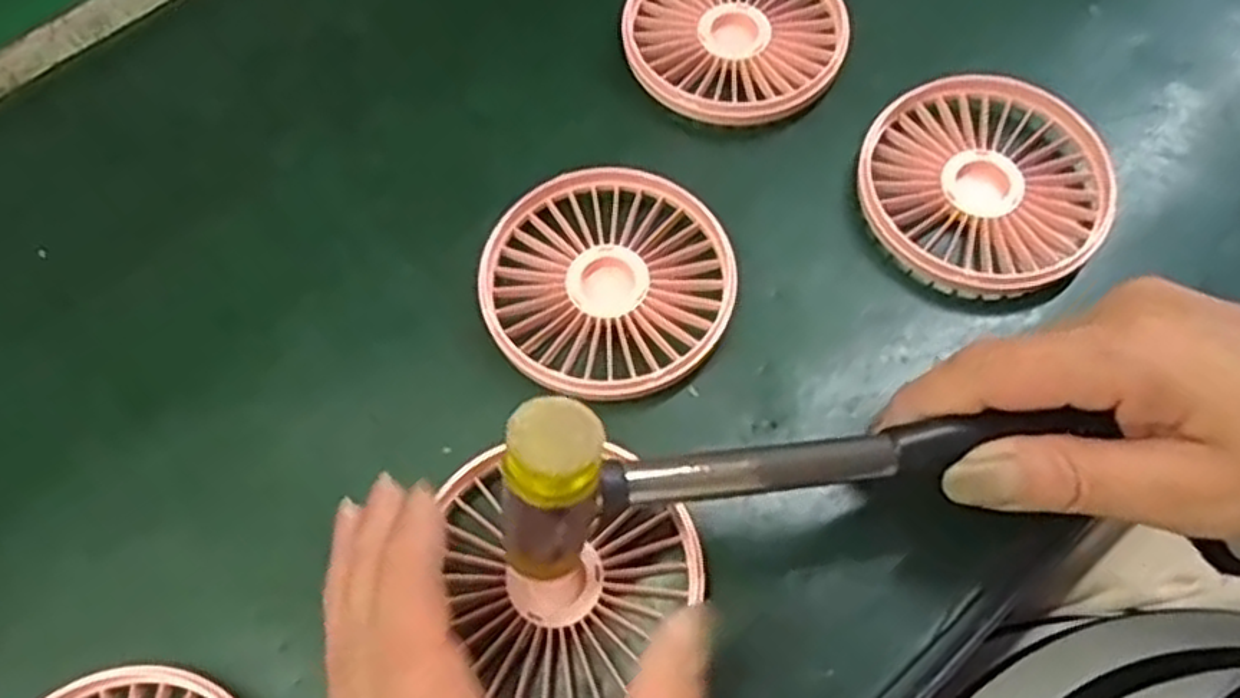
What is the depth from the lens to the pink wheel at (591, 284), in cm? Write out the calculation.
Opposite edges: (477, 284), (738, 284)
Actual size across the line of sight ≈ 9.3 cm
Apparent size = 738 - 477 = 261 px
Focal length ≈ 930 px
Distance = focal length · actual size / apparent size = 930 · 9.3 / 261 = 33.1 cm
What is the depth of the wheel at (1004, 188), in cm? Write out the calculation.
Opposite edges: (857, 189), (1118, 191)
Actual size across the line of sight ≈ 9.6 cm
Apparent size = √((1118 - 857)² + (191 - 189)²) = 261 px
Distance = focal length · actual size / apparent size = 930 · 9.6 / 261 = 34.2 cm
